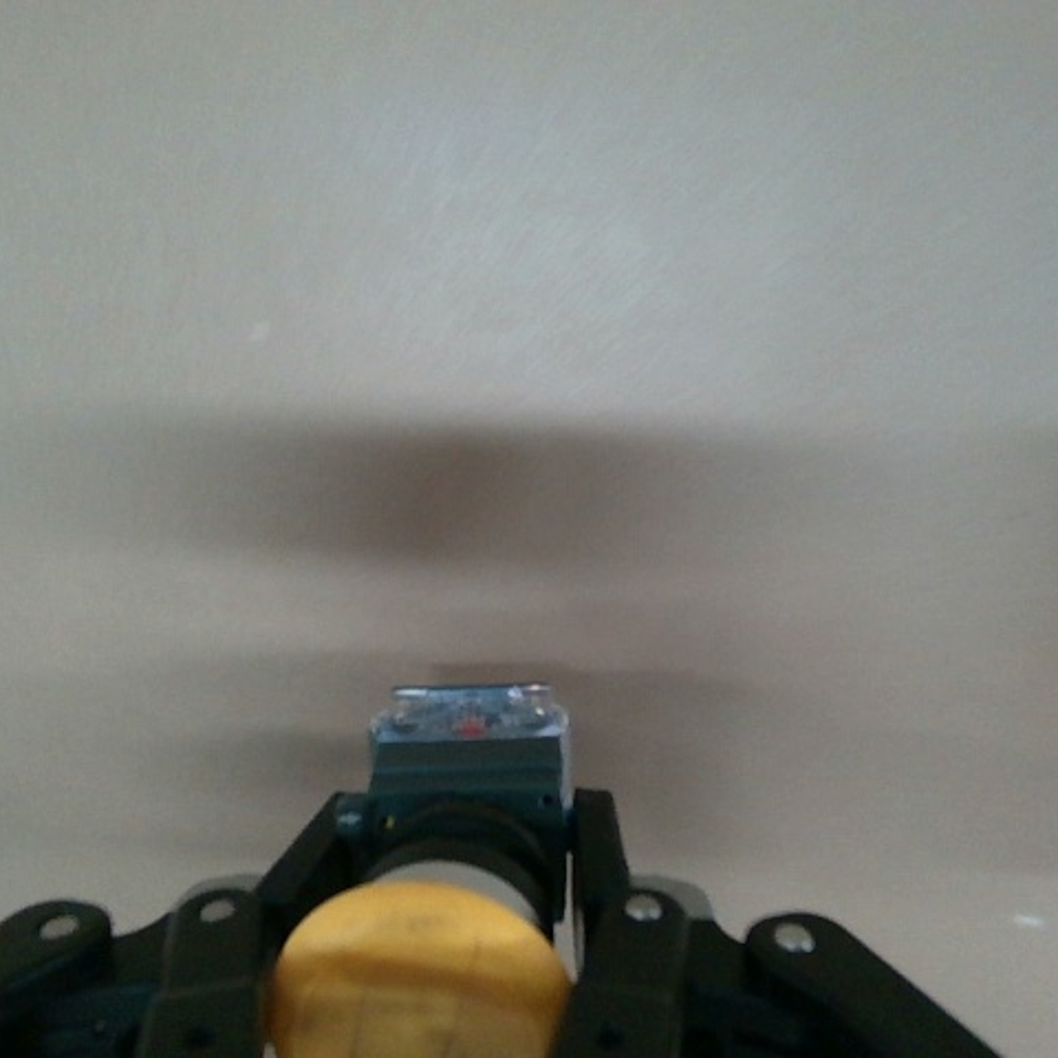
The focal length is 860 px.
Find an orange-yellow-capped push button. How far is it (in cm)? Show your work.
Position in the image: (402, 968)
Endpoints: (276, 969), (565, 969)
Size in pixels = 565 − 276 = 289 px
True size ≈ 3.5 cm
Depth = focal length × true size / size in pixels = 860 × 3.5 / 289 = 10.4 cm
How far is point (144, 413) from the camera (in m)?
0.187
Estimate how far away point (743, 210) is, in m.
0.180
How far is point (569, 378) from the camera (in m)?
0.186
